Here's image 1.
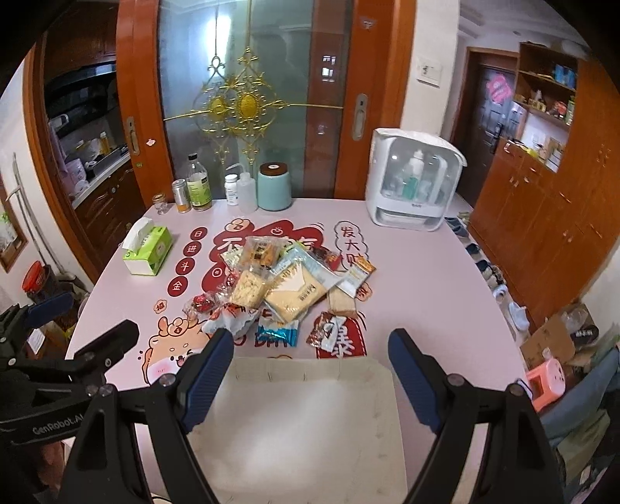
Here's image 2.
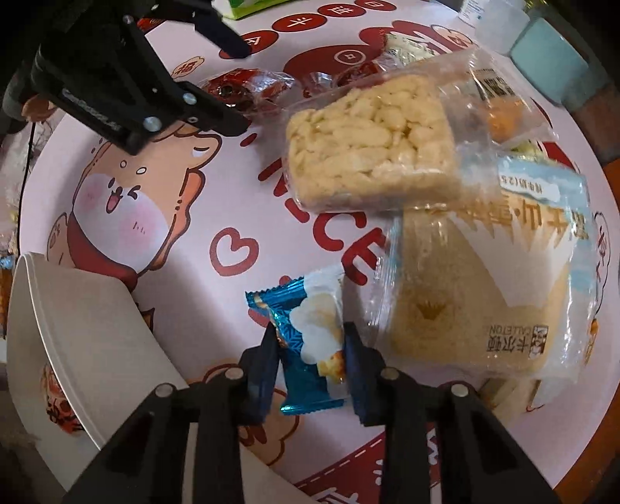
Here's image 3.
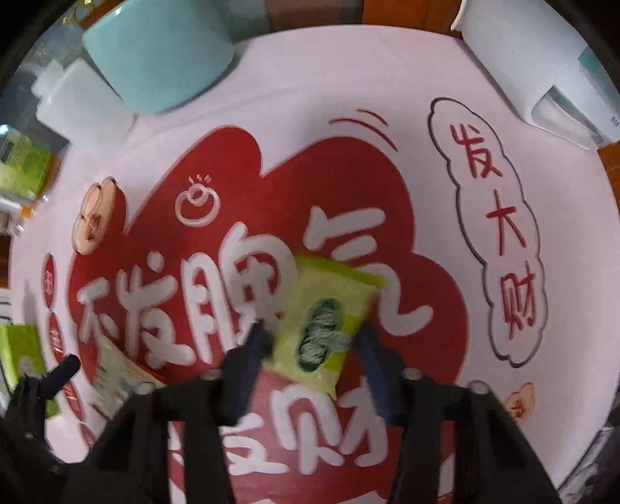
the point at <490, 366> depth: 11.7 cm.
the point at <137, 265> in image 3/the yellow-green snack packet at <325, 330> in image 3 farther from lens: The point at <137, 265> in image 3.
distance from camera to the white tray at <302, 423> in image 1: 32.7 cm.
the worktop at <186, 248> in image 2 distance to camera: 13.5 cm.
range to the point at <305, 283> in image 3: 11.7 cm.
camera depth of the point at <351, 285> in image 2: 12.9 cm.
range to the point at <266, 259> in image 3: 13.2 cm.
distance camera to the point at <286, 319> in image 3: 11.3 cm.
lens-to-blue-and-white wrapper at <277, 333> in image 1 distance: 42.8 cm.
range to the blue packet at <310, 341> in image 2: 9.9 cm.
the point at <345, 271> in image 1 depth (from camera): 55.8 cm.
